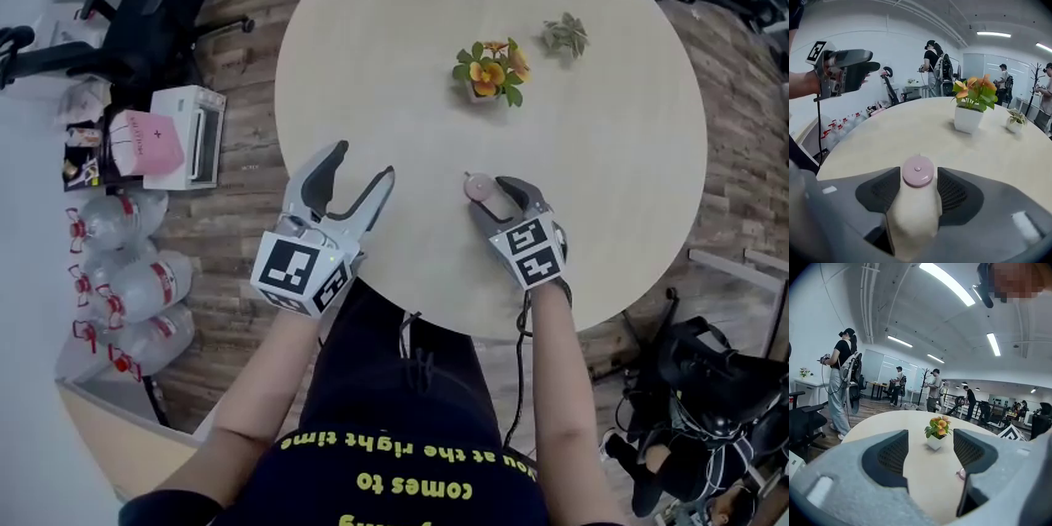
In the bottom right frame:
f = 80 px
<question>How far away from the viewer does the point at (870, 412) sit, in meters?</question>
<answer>It's roughly 2.056 m from the lens.</answer>
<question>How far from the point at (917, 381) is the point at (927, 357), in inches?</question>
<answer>Straight line: 70.6 in.</answer>
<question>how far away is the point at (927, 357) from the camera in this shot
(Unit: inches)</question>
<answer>Looks like 196.0 in.</answer>
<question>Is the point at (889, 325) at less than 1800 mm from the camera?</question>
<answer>No</answer>
